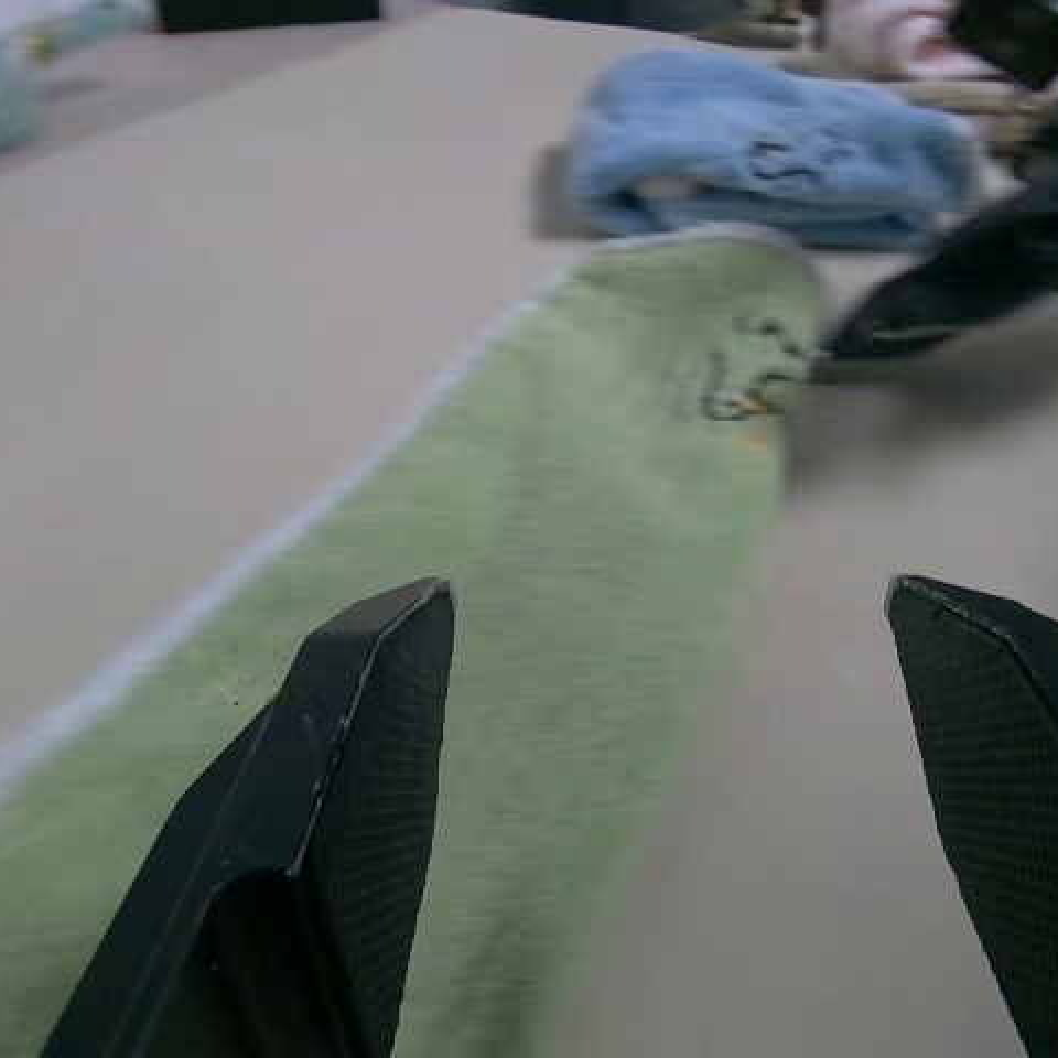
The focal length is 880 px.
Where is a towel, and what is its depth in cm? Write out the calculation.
Location: (691, 137)
Endpoints: (576, 138), (976, 161)
Size in the image = √((976 − 576)² + (161 − 138)²) = 401 px
True size ≈ 16.9 cm
Depth = focal length × true size / size in the image = 880 × 16.9 / 401 = 37.1 cm
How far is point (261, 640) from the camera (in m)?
0.187
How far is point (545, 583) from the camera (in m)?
0.210
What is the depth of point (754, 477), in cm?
24.3
